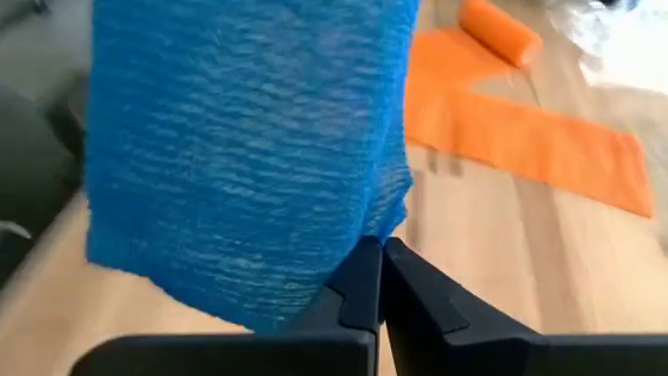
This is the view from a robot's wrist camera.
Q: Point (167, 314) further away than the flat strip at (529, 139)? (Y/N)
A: N
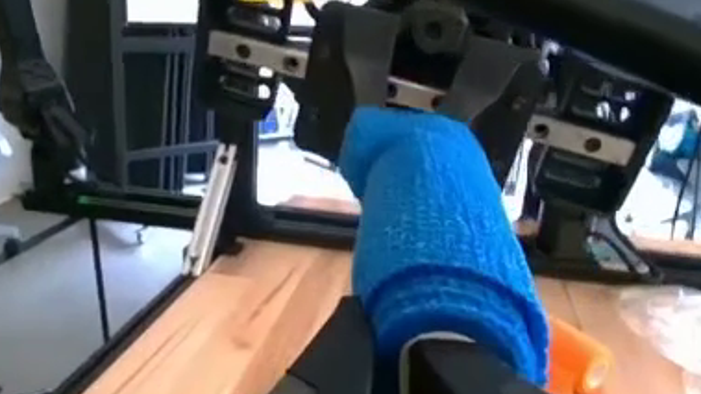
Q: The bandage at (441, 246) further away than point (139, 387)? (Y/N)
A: N
